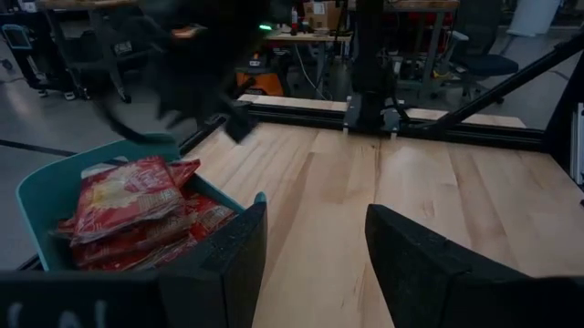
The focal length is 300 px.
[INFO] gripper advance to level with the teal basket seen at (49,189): 8.4 in
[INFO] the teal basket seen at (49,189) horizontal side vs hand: left
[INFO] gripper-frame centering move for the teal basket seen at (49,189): 11.7 in left; 3.4 in down
